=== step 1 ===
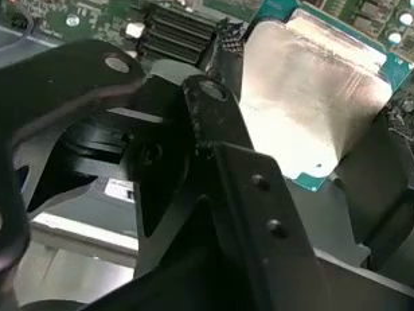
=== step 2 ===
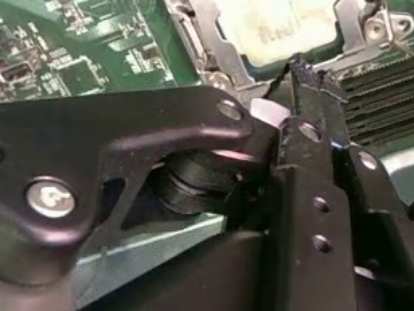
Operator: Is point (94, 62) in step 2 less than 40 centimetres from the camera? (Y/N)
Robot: Y.
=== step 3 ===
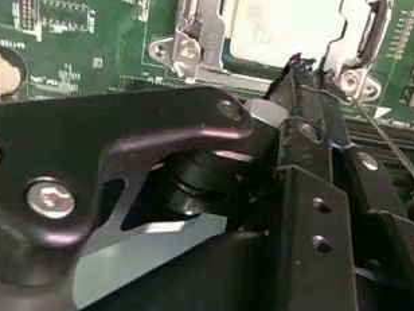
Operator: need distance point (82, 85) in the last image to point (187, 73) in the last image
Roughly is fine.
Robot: 5 centimetres.
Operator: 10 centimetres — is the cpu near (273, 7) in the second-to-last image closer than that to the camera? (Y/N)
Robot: N.
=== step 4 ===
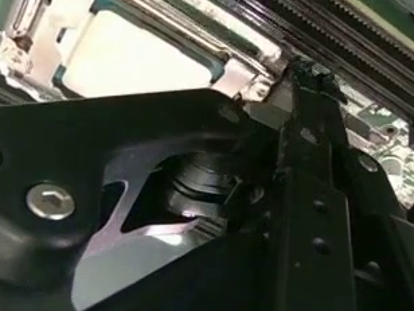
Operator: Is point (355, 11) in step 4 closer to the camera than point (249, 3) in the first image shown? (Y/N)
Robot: Y.
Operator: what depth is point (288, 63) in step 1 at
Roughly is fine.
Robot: 14 centimetres.
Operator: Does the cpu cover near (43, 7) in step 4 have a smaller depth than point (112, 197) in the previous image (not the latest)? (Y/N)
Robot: N.
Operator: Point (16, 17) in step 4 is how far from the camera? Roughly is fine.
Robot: 17 centimetres.
